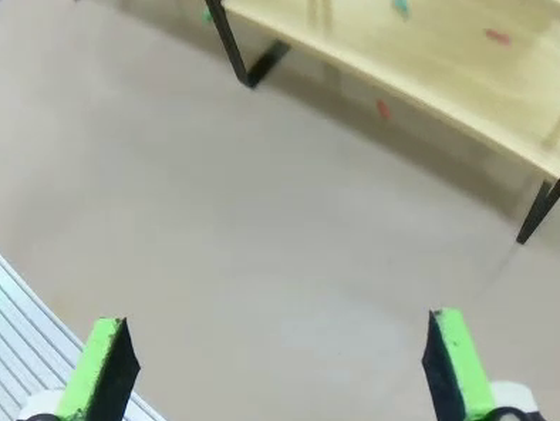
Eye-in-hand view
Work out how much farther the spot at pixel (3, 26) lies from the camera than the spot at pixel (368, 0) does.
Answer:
13 inches
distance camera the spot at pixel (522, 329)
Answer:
20 inches
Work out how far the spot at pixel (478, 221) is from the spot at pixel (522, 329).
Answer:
5 inches
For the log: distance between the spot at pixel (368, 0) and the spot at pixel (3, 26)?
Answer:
28 inches
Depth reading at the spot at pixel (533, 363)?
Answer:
20 inches
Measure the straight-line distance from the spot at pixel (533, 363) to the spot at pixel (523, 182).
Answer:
8 inches
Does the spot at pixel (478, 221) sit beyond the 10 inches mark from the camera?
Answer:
yes
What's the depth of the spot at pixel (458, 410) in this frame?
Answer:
4 inches
